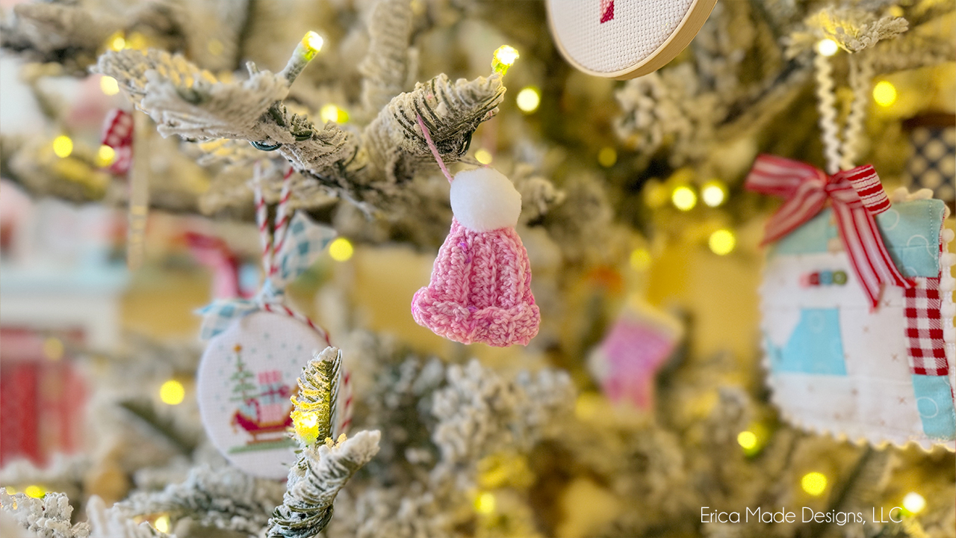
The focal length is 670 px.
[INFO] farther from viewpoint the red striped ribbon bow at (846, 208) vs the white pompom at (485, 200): the red striped ribbon bow
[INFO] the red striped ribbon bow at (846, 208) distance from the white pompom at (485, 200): 6.6 inches
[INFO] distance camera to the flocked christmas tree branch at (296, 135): 9.3 inches
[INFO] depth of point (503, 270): 9.8 inches
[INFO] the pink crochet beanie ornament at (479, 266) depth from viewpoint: 9.8 inches
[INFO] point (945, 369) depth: 10.6 inches
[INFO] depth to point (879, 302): 11.3 inches
